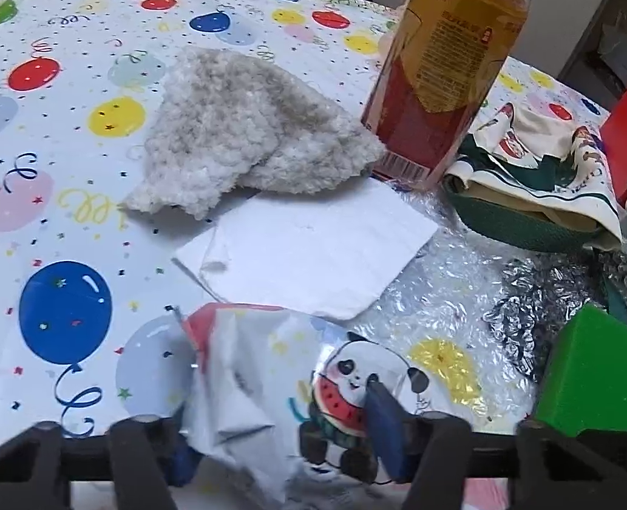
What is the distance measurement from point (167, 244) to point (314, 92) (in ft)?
0.371

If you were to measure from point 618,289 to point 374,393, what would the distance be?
0.215 meters

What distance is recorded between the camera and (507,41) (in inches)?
8.53

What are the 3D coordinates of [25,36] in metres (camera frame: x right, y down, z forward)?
(-0.254, -0.203, 0.313)

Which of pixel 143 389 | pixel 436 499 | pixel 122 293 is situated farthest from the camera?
pixel 122 293

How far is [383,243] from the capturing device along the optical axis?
247 mm

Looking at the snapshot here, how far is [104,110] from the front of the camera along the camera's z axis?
0.268m

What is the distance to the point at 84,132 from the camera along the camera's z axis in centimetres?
25.1

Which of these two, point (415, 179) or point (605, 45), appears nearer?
point (415, 179)

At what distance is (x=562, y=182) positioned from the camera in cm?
32.7

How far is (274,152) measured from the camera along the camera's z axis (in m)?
0.235

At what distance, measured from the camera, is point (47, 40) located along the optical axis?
0.315 meters

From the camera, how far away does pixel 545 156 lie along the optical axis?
359 millimetres

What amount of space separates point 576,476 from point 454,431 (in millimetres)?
29

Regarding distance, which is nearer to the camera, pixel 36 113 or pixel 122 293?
pixel 122 293

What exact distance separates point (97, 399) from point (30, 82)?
0.825 ft

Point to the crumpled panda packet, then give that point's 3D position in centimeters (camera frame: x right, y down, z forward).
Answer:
(294,369), at (-0.6, 3.6, 13.9)

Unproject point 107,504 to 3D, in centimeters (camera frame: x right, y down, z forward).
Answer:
(-7.0, 8.5, 12.7)
